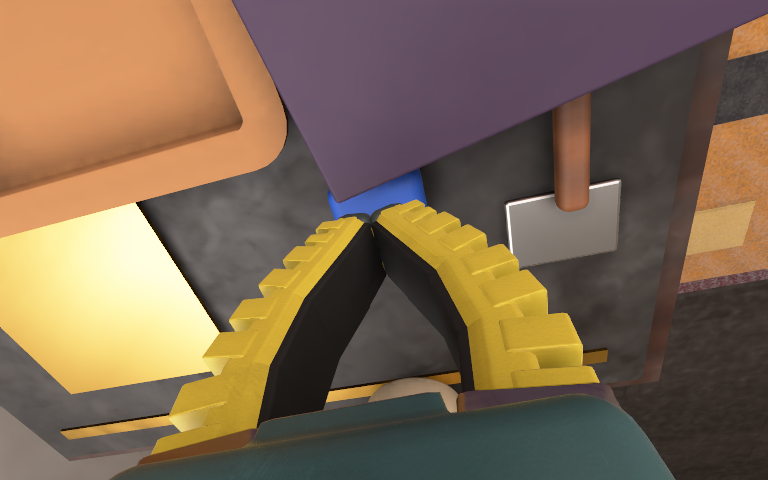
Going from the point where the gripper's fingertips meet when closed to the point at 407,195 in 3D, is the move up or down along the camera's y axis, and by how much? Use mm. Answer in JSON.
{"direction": "up", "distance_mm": 27}

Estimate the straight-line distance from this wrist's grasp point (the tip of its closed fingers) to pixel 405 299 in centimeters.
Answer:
15.6

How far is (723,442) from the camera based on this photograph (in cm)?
168.7

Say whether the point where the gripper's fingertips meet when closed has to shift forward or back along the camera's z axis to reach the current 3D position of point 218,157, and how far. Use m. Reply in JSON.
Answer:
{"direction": "forward", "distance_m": 0.054}

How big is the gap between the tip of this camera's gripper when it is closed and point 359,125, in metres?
0.05

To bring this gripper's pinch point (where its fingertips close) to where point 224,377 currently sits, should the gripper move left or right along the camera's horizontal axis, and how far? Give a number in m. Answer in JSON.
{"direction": "left", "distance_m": 0.033}

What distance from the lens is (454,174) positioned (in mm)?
234

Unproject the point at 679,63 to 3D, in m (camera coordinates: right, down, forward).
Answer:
(0.166, -0.099, 0.200)

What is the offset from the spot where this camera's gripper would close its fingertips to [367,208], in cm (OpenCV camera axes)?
(-0.8, -2.0, 7.0)

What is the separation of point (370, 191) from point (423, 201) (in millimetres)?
32

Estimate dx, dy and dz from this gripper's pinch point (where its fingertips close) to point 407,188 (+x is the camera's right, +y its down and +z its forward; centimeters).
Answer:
(1.5, -3.1, 6.3)

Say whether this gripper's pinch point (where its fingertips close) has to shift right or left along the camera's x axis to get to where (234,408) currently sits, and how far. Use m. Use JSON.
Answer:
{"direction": "left", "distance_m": 0.028}

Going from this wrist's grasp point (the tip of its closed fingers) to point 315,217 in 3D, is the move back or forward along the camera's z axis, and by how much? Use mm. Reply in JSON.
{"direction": "forward", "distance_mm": 111}

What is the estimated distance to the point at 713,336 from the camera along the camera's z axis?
1.35 m

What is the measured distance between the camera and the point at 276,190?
0.793 feet

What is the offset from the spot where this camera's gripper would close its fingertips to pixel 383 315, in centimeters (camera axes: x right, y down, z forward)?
(0.1, 6.2, 15.7)

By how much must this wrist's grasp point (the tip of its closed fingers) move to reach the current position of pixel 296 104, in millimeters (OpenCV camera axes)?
(-35, -58, 8)

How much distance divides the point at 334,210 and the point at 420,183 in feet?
0.17

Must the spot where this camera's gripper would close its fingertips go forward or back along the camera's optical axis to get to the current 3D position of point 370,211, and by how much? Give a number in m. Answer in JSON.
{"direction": "forward", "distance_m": 0.071}
